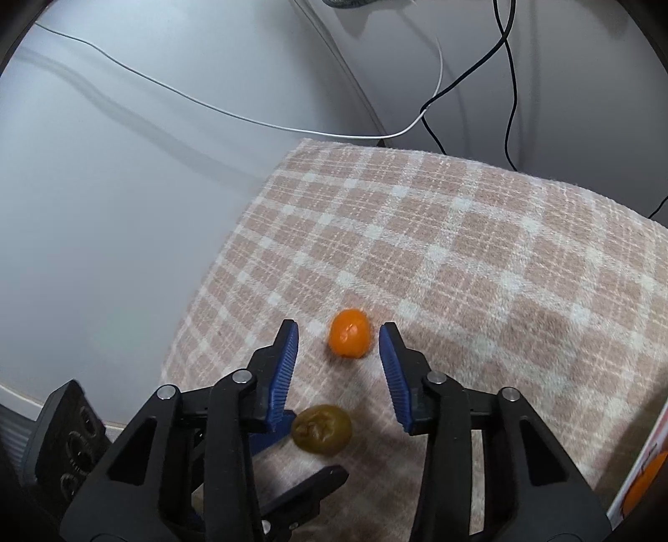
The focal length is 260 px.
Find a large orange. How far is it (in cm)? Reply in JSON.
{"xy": [351, 330], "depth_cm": 13.4}
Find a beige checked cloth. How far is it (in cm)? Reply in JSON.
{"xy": [532, 284], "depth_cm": 10.8}
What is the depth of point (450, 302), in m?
0.129
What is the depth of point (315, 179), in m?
0.234
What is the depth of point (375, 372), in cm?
13.4
